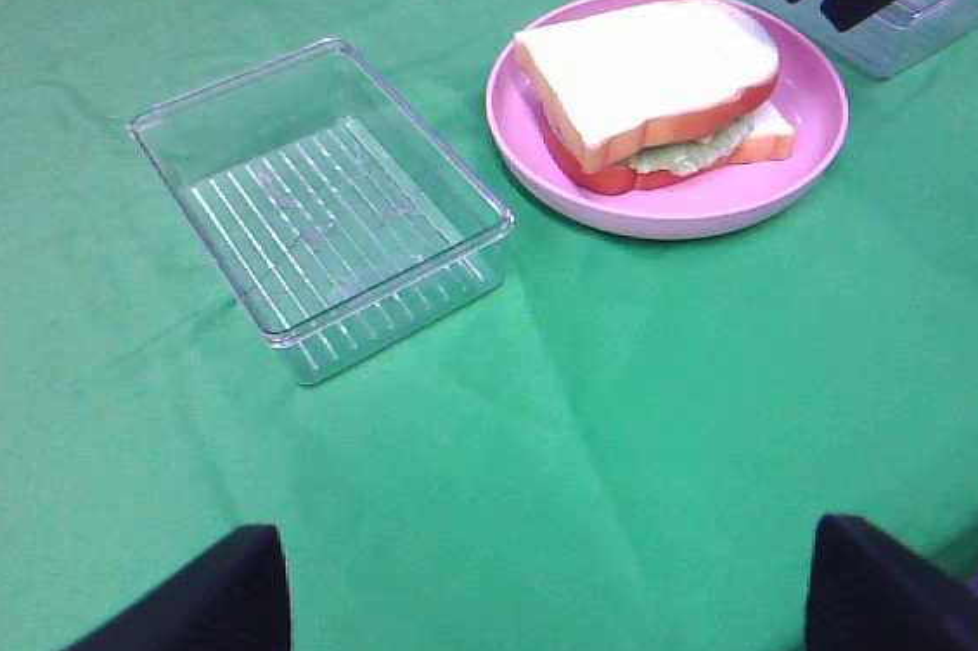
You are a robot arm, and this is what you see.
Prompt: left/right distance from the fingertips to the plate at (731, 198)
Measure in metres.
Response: Roughly 0.112 metres to the right.

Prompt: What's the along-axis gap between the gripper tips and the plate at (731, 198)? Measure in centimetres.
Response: About 38.6 centimetres along the axis.

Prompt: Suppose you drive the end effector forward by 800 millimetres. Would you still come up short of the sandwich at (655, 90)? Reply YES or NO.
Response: NO.

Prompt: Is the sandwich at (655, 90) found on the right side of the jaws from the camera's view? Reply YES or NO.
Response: YES.

